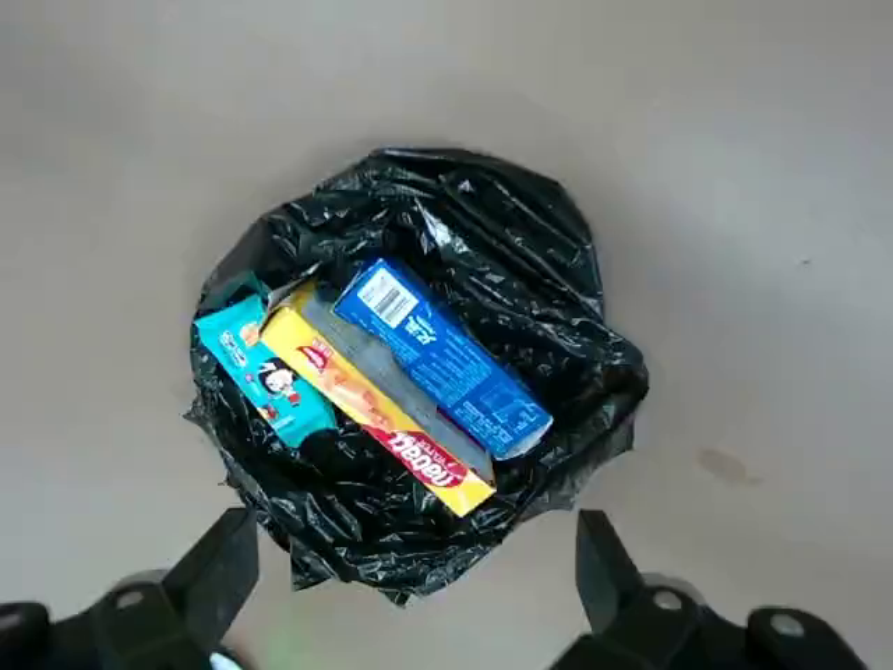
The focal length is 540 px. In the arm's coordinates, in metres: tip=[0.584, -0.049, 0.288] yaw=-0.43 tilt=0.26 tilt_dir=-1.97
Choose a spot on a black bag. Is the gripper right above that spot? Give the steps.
Black bag: at (491, 233)
Where the gripper would land: (440, 278)
Offset right in the image ≈ 0.036 m
Offset up in the image ≈ 0.035 m
Image right, in the arm's axes = (cos(yaw), sin(yaw)) = (cos(-0.43), sin(-0.43)) = (0.909, -0.417)
Image up, in the arm's axes = (-sin(yaw), cos(yaw)) = (0.417, 0.909)
Move = offset right × image right + offset up × image up = 0.036 × (0.909, -0.417) + 0.035 × (0.417, 0.909) = (0.047, 0.017) m
New position = tip + move = (0.584, -0.049) + (0.047, 0.017) = (0.631, -0.032) m
Distance to move = √(0.047² + 0.017²) = 0.050 m
Lined up (within 0.02 m)? 0.050 ≥ 0.02, so no
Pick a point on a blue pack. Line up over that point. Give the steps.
Blue pack: at (383, 300)
Where the gripper would land: (440, 278)
Offset right in the image ≈ -0.038 m
Offset up in the image ≈ -0.005 m
Image right, in the arm's axes = (cos(yaw), sin(yaw)) = (cos(-0.43), sin(-0.43)) = (0.909, -0.417)
Image up, in the arm's axes = (-sin(yaw), cos(yaw)) = (0.417, 0.909)
Move = offset right × image right + offset up × image up = -0.038 × (0.909, -0.417) + (-0.005) × (0.417, 0.909) = (-0.037, 0.011) m
New position = tip + move = (0.584, -0.049) + (-0.037, 0.011) = (0.547, -0.038) m
Distance to move = √((-0.037)² + 0.011²) = 0.039 m
Lined up to begin with (within 0.02 m)? 0.039 ≥ 0.02, so no
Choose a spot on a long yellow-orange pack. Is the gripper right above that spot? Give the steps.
Long yellow-orange pack: at (286, 334)
Where the gripper would land: (440, 278)
Offset right in the image ≈ -0.097 m
Offset up in the image ≈ -0.018 m
Image right, in the arm's axes = (cos(yaw), sin(yaw)) = (cos(-0.43), sin(-0.43)) = (0.909, -0.417)
Image up, in the arm's axes = (-sin(yaw), cos(yaw)) = (0.417, 0.909)
Move = offset right × image right + offset up × image up = -0.097 × (0.909, -0.417) + (-0.018) × (0.417, 0.909) = (-0.096, 0.024) m
New position = tip + move = (0.584, -0.049) + (-0.096, 0.024) = (0.488, -0.025) m
Distance to move = √((-0.096)² + 0.024²) = 0.099 m
Lined up (within 0.02 m)? 0.099 ≥ 0.02, so no
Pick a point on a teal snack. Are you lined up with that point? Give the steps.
Teal snack: at (286, 401)
Where the gripper would land: (440, 278)
Offset right in the image ≈ -0.127 m
Offset up in the image ≈ -0.103 m
Image right, in the arm's axes = (cos(yaw), sin(yaw)) = (cos(-0.43), sin(-0.43)) = (0.909, -0.417)
Image up, in the arm's axes = (-sin(yaw), cos(yaw)) = (0.417, 0.909)
Move = offset right × image right + offset up × image up = -0.127 × (0.909, -0.417) + (-0.103) × (0.417, 0.909) = (-0.158, -0.041) m
New position = tip + move = (0.584, -0.049) + (-0.158, -0.041) = (0.426, -0.090) m
Distance to move = √((-0.158)² + (-0.041)²) = 0.163 m
Lined up (within 0.02 m)? 0.163 ≥ 0.02, so no
